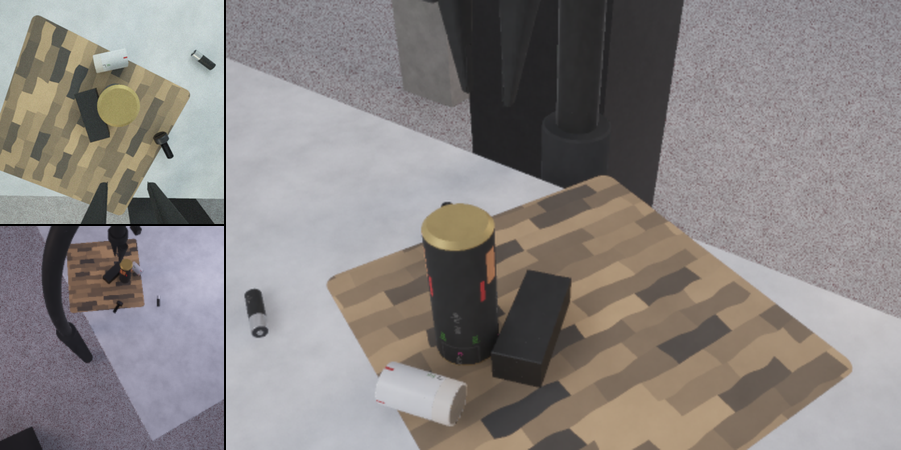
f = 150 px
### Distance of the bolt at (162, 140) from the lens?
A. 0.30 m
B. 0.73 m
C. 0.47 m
A

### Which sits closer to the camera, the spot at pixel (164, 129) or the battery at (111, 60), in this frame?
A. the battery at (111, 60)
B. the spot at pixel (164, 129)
A

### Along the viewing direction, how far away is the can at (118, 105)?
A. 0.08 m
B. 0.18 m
B

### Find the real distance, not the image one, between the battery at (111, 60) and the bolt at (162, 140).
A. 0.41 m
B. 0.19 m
B

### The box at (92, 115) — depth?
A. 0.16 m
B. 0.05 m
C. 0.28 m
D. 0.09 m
C

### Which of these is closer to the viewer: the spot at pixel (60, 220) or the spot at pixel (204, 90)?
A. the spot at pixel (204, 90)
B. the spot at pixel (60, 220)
A

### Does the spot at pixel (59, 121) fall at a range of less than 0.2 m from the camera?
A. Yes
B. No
B

